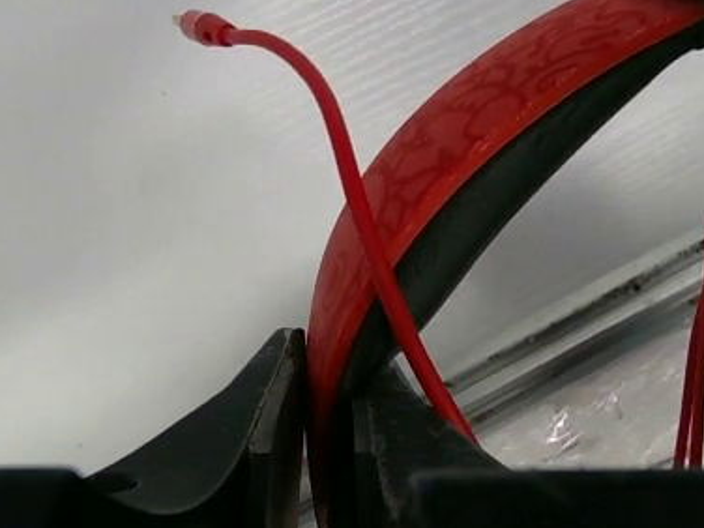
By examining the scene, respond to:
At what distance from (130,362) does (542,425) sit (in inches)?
6.26

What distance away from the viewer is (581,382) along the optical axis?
0.284m

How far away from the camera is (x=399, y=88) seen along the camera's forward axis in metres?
0.253

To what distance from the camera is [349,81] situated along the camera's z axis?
0.823ft

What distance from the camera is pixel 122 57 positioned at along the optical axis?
9.49 inches

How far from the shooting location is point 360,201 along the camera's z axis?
0.121 metres

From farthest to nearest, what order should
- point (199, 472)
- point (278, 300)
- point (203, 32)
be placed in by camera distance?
point (278, 300) > point (203, 32) > point (199, 472)

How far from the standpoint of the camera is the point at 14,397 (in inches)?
10.42

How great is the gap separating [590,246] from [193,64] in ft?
0.516

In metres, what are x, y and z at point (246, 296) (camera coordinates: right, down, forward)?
(-0.038, 0.012, 0.265)

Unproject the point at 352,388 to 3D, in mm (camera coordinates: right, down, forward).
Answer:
(0, 19, 113)

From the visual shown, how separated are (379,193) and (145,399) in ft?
0.597

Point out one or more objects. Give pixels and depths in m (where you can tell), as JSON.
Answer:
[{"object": "thin red cable", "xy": [336, 143]}, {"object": "red-and-black headband", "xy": [502, 124], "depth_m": 0.104}, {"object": "free plug", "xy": [205, 29], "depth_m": 0.238}]

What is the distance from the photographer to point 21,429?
0.878 ft

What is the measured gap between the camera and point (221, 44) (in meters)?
0.239

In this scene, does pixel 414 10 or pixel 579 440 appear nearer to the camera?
pixel 414 10

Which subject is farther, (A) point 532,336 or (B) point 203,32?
(A) point 532,336

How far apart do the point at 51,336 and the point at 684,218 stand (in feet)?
0.778
